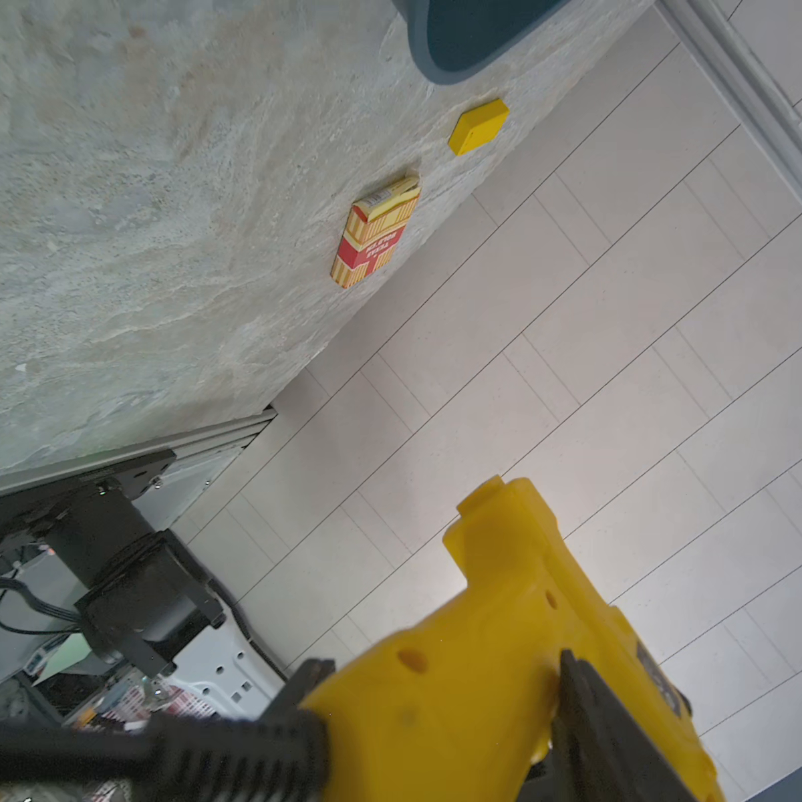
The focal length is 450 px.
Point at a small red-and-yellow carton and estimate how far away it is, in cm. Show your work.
Location: (380, 212)
Endpoints: (347, 287), (394, 182)
Span in pixels = √((394 - 347)² + (287 - 182)²) = 115 px
Actual span ≈ 10.0 cm
Distance = focal length × actual span / span in pixels = 450 × 10.0 / 115 = 39.1 cm
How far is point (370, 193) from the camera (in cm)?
35.8
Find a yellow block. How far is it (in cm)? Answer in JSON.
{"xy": [478, 126], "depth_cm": 37.5}
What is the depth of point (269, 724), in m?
0.060
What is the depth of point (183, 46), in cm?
16.5
